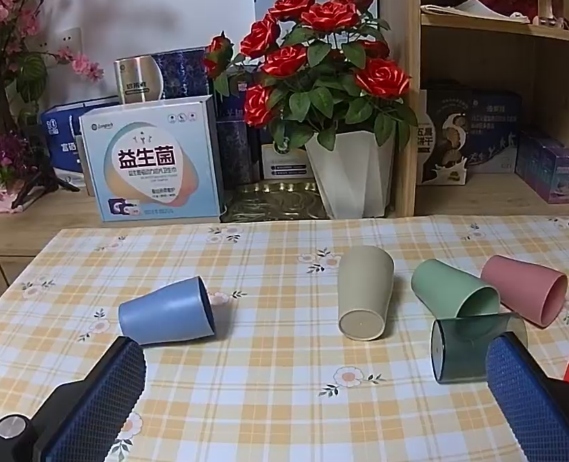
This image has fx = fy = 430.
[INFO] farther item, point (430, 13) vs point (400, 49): point (400, 49)
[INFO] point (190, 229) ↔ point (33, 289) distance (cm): 30
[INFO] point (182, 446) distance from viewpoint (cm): 36
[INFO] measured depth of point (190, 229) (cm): 76
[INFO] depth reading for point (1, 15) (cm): 53
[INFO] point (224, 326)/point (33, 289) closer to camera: point (224, 326)
